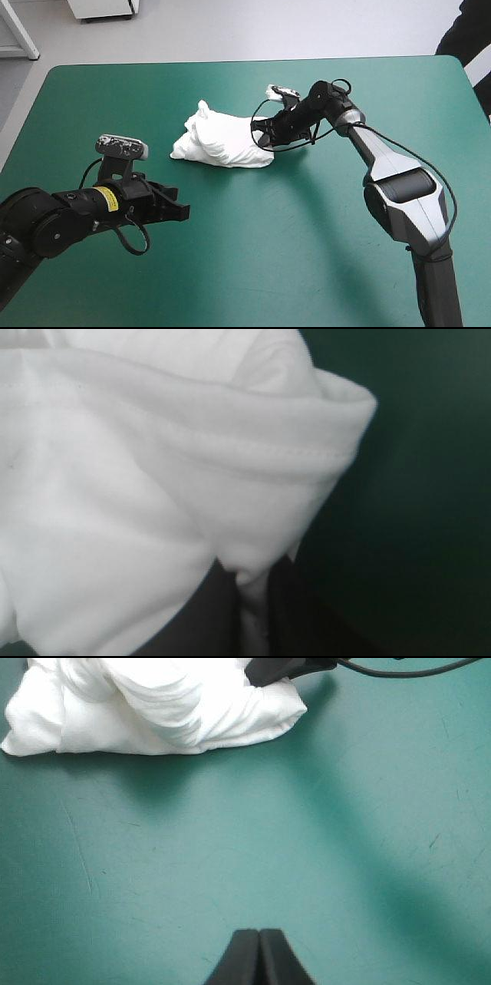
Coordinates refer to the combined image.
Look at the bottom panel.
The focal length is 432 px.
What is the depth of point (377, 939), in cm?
36.5
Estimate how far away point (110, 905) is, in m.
0.323
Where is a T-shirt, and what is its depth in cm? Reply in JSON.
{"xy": [146, 701], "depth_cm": 29.7}
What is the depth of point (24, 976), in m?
0.295
